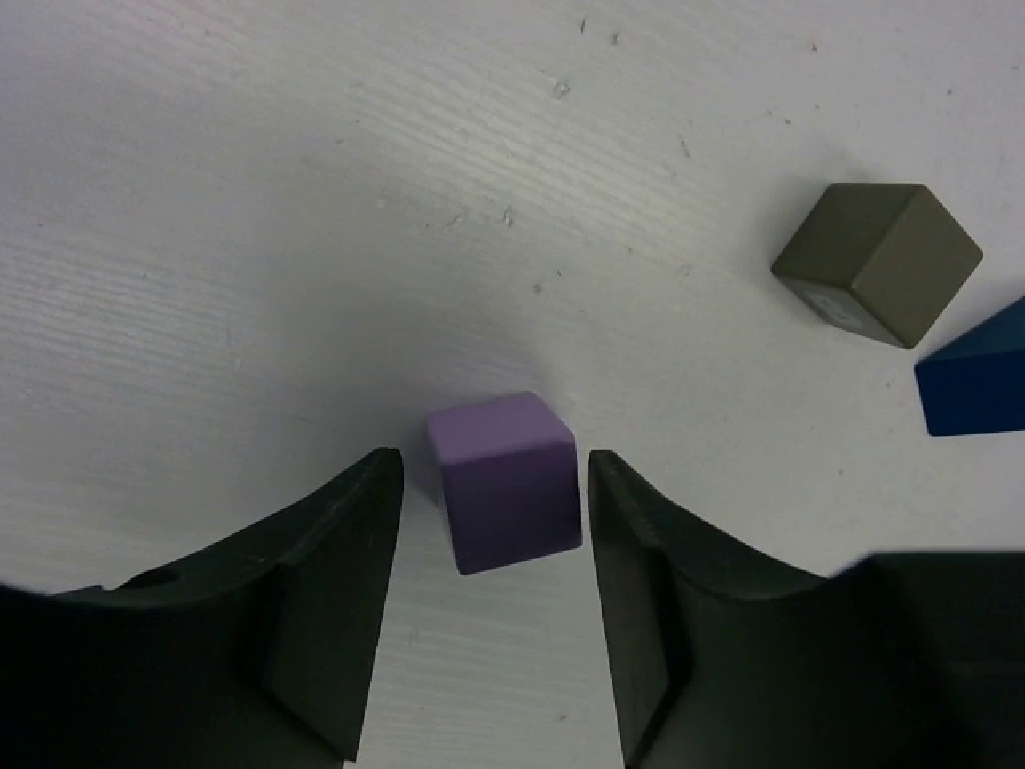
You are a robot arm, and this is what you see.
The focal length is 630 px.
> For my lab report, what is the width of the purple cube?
3 centimetres
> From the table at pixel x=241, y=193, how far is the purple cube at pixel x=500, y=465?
8 centimetres
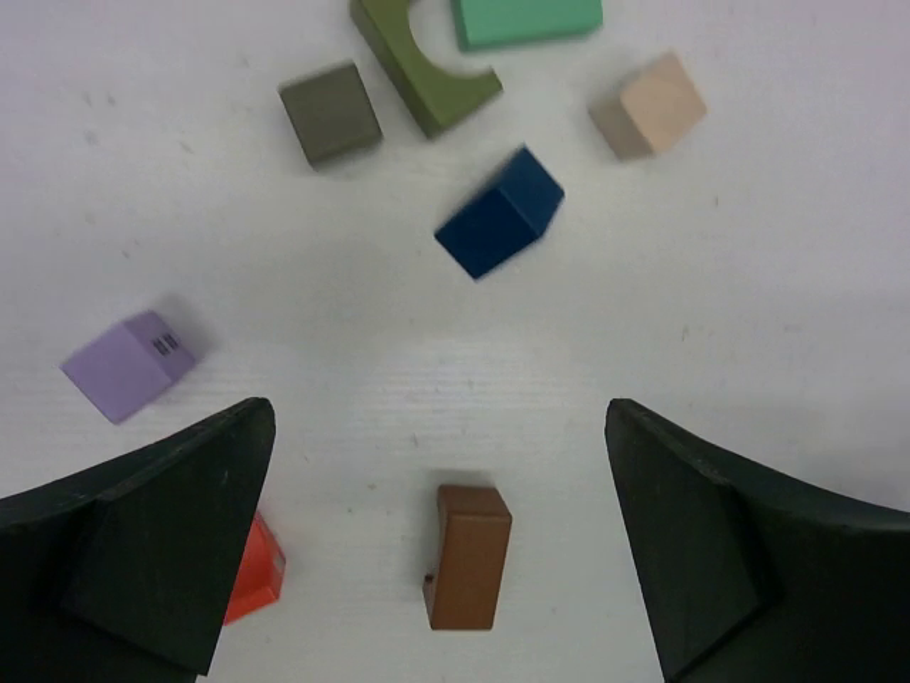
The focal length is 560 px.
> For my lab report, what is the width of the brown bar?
3 centimetres
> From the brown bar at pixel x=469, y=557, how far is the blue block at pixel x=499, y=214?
15 centimetres
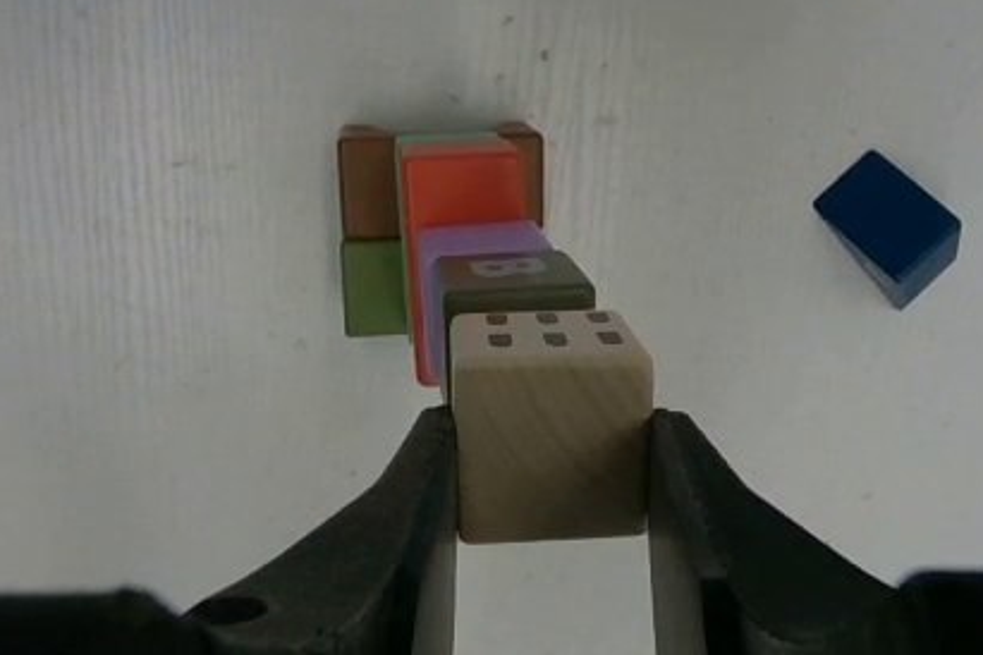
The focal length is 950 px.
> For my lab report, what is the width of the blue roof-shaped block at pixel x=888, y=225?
3 centimetres
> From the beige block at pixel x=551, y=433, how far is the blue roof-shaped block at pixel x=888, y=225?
21 centimetres
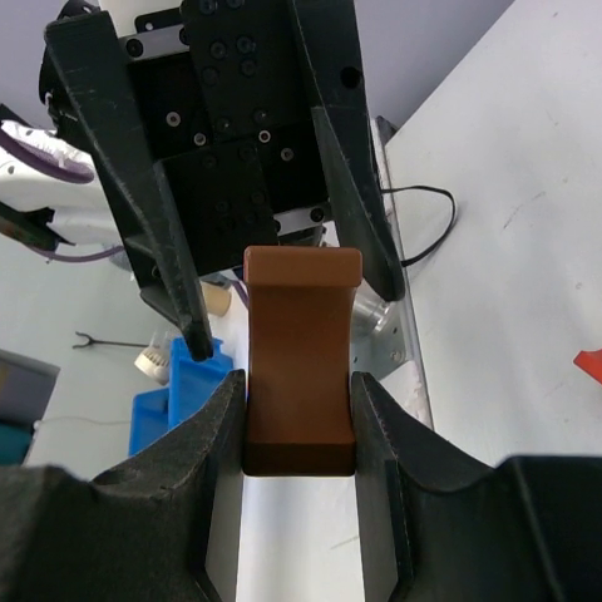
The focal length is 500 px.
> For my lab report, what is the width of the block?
3 centimetres
